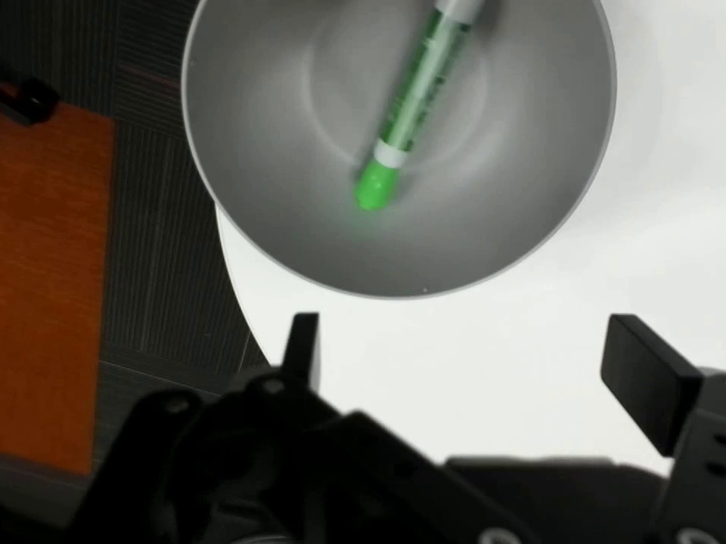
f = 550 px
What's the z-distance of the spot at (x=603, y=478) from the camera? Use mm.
Roughly 93 millimetres.
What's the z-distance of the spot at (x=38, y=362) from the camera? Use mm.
Roughly 1481 millimetres.
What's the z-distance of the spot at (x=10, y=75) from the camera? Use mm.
Roughly 1058 millimetres.
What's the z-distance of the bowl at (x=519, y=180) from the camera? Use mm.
Roughly 274 millimetres.
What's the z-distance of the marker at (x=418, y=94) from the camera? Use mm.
Roughly 266 millimetres.
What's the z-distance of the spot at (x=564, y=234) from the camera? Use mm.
Roughly 325 millimetres.
